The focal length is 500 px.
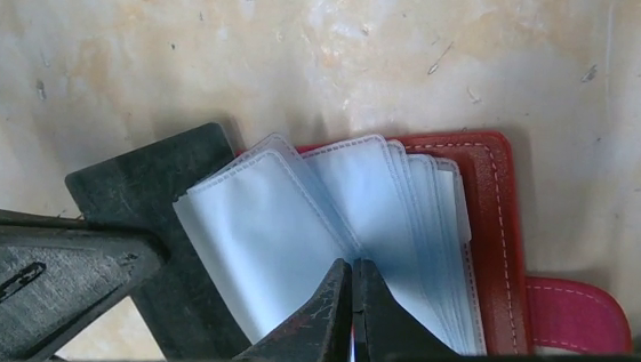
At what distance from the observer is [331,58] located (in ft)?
0.45

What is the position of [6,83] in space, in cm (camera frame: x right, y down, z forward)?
(-13.5, -4.2, 22.7)

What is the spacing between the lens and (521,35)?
0.11 m

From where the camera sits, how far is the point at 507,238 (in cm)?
11.9

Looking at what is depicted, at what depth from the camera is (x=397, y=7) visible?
0.399 ft

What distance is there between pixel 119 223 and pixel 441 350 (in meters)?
0.13

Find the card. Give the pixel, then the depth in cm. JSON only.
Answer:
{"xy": [153, 179], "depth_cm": 16.5}

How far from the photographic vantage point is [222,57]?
0.16 meters

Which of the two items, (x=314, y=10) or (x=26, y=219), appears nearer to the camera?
(x=314, y=10)

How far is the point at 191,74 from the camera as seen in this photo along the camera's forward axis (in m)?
0.17

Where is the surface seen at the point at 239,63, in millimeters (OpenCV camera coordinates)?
(-24, -36, 154)

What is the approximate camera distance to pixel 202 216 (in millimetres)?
161

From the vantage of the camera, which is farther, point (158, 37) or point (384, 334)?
point (158, 37)

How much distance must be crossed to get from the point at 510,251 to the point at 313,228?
0.06 metres

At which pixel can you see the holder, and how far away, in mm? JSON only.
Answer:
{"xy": [490, 219], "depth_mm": 120}

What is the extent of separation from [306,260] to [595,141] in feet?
0.28

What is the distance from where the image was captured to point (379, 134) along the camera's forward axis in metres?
0.14

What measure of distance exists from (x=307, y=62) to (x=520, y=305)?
0.09 m

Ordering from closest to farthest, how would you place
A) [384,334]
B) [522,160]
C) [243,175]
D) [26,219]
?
[384,334], [522,160], [243,175], [26,219]
